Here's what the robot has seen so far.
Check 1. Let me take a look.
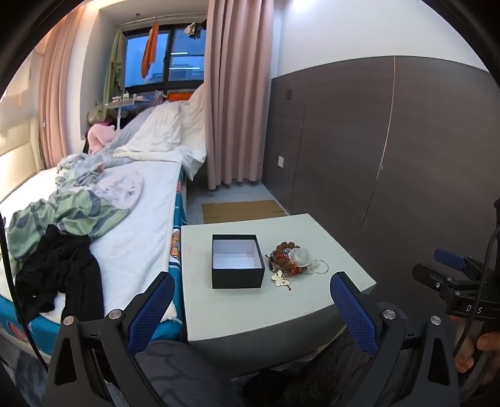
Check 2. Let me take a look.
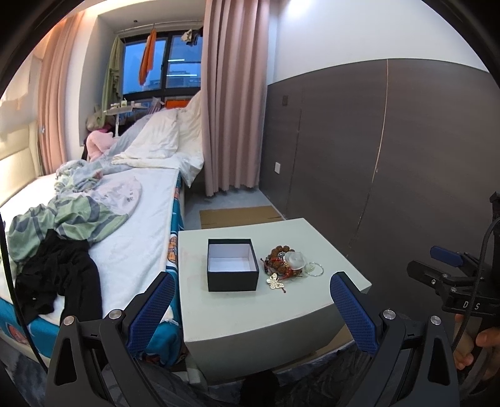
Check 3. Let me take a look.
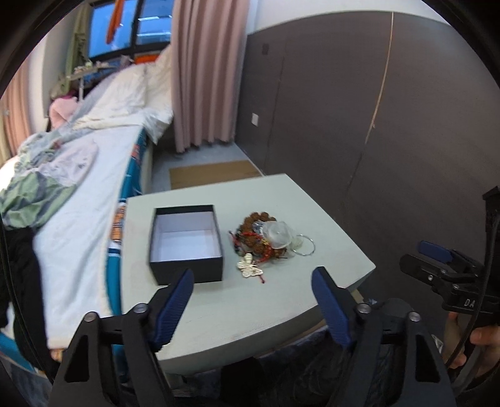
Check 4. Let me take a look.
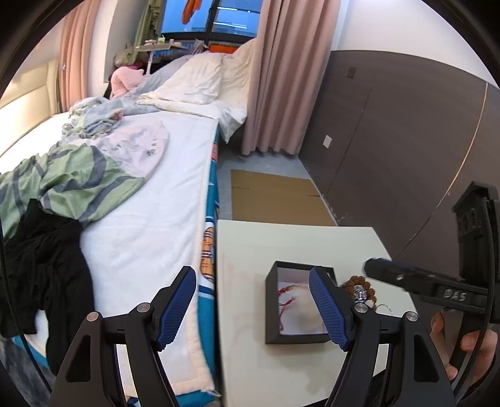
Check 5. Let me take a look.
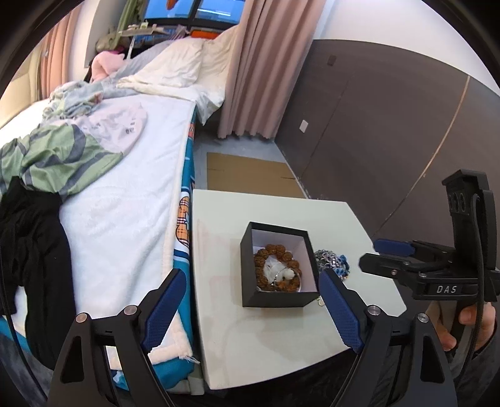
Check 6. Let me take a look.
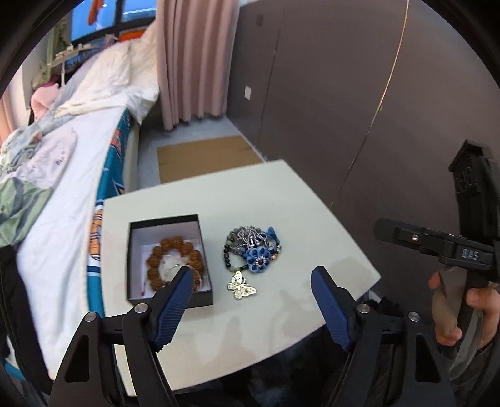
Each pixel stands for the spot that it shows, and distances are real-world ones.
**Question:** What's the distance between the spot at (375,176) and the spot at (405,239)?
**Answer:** 599 mm or so.

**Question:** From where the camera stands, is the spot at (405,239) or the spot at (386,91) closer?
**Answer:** The spot at (405,239) sits closer.

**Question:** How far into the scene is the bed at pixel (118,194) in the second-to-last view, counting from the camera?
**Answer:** Looks like 320 mm.

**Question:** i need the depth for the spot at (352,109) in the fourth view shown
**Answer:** The depth is 1027 mm.

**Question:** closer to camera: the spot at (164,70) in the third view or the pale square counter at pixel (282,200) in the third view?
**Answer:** The closer one is the pale square counter at pixel (282,200) in the third view.

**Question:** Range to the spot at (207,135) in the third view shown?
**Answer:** Roughly 1695 mm from the viewpoint.

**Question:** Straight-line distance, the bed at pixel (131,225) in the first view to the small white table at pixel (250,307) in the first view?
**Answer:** I'd say 447 mm.

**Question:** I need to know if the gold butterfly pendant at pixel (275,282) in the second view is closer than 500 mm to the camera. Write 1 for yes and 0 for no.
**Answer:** 1

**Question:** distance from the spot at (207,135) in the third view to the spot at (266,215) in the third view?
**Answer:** Estimated: 1602 mm.

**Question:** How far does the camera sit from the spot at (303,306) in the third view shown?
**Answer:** The spot at (303,306) in the third view shown sits about 257 mm away.

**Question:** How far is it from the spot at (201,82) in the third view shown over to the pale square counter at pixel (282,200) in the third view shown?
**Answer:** Best guess: 1456 mm.

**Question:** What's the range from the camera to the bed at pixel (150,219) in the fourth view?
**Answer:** About 357 mm.

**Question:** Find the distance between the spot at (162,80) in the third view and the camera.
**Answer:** Close to 1255 mm.

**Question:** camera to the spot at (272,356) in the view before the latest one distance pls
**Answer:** I'd estimate 210 mm.

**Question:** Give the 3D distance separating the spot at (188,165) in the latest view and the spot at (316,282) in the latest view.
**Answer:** It comes to 1196 mm.

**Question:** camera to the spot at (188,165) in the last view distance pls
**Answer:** The depth is 1152 mm.

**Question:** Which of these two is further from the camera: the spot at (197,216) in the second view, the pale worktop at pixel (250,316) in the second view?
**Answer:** The spot at (197,216) in the second view is further.

